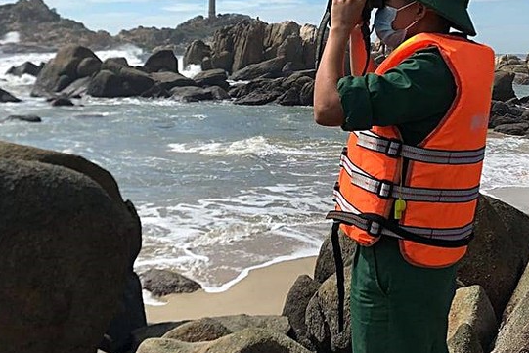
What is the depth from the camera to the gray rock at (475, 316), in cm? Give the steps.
Opposite edges: (482, 287), (482, 349)
True size parallel to the image plane ≈ 36.2 cm
Apparent size = 349 - 287 = 62 px
Focal length ≈ 700 px
Distance from the camera = focal length · true size / apparent size = 700 · 36.2 / 62 = 408.7 cm
